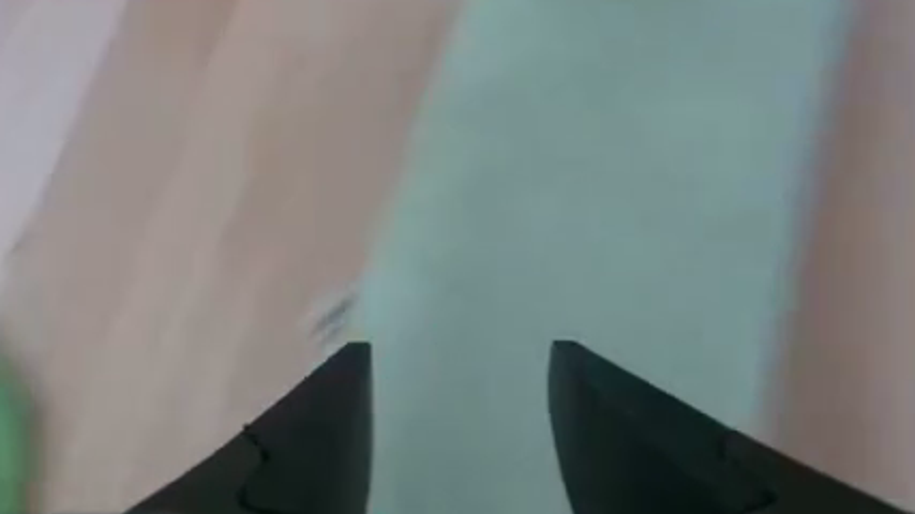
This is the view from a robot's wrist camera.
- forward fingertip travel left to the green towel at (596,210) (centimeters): 9.0
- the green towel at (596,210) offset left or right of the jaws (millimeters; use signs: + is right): 45
